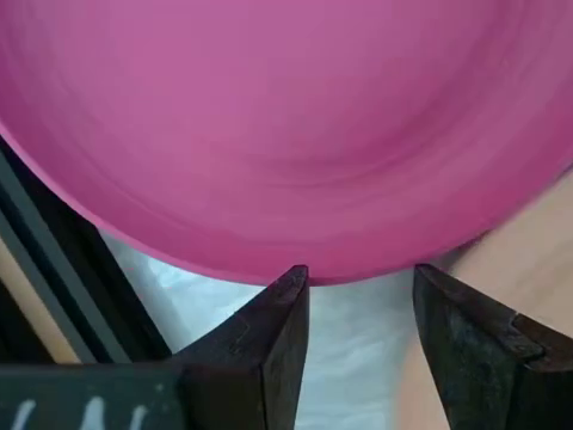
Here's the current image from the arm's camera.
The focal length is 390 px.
Prompt: 0.06 m: is point (356, 412) farther than that from the camera? Yes or no?
Response: yes

Prompt: Say how far point (162, 225) is from point (279, 118).
Response: 0.051 m

Prompt: which is nearer, point (201, 160) or point (555, 86)
Response: point (555, 86)

Prompt: Can you tell how far point (279, 118) is from the camera?
Response: 0.126 m

Prompt: If I'm looking through this camera, how far away is point (359, 210)?
Response: 0.117 m

Prompt: How far is point (359, 210) away from point (358, 160)?
Response: 0.016 m

Prompt: Looking at this photo, what's the depth of point (358, 160)?
Response: 0.121 m

